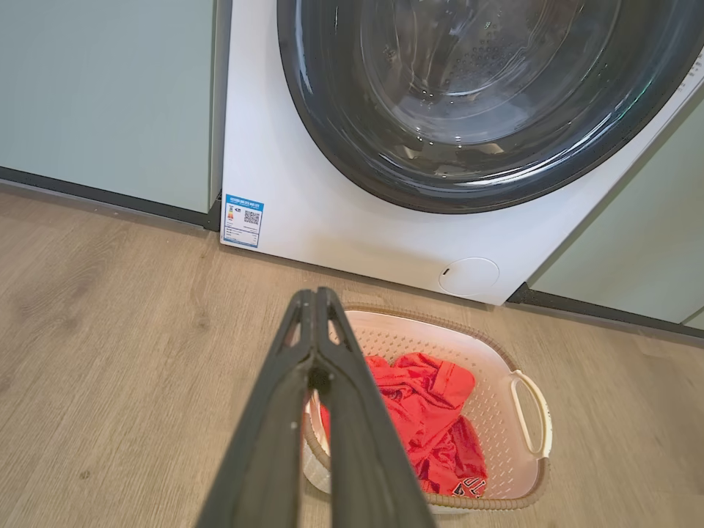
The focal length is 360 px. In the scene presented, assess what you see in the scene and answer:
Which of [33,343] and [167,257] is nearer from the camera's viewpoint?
[33,343]

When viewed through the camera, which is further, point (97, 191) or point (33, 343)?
point (97, 191)

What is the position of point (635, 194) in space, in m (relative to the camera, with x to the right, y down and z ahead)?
(0.466, -0.114, 0.610)

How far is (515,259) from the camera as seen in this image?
699mm

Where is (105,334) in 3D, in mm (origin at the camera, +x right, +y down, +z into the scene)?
(-383, 110, 532)

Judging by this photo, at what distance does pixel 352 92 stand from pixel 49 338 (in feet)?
1.88

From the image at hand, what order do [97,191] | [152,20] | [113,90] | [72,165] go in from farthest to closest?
[97,191], [72,165], [113,90], [152,20]

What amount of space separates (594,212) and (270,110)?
1.845ft

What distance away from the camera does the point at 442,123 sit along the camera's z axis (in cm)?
52.0

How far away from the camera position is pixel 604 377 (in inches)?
31.09

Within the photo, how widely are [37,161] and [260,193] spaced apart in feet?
1.33

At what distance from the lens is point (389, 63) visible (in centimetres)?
46.9

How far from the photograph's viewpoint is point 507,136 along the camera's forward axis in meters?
0.51

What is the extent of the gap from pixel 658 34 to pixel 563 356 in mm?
612

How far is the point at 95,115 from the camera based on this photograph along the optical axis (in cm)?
51.6

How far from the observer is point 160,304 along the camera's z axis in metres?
0.59

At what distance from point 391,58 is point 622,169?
39.3 cm

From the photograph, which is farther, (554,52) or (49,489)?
(554,52)

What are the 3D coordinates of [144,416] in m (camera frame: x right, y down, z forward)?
(-0.280, 0.208, 0.467)

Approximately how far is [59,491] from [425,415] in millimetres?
465

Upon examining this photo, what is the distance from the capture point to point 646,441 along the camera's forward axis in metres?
0.70

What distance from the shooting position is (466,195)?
1.809ft

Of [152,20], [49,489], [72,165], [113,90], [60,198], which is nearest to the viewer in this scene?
[49,489]
